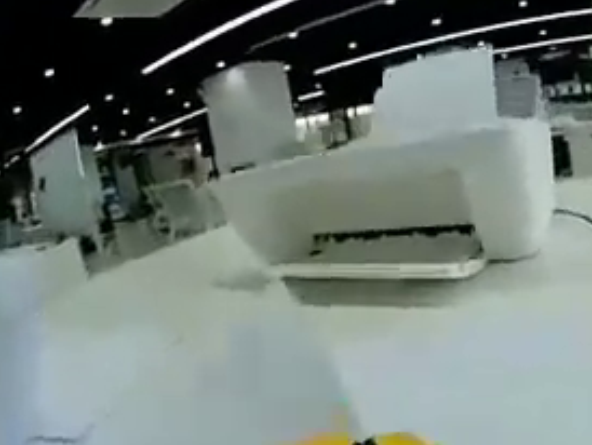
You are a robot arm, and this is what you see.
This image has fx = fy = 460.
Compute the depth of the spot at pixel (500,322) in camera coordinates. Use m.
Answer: It's roughly 0.323 meters from the lens.
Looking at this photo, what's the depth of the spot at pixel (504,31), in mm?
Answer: It's 5112 millimeters away.
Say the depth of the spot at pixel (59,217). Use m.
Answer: Roughly 2.856 meters from the viewpoint.
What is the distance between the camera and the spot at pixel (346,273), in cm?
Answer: Roughly 46.7 centimeters.
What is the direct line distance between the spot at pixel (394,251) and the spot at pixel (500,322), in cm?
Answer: roughly 22.1 centimeters
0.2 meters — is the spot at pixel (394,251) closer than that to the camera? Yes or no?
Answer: no
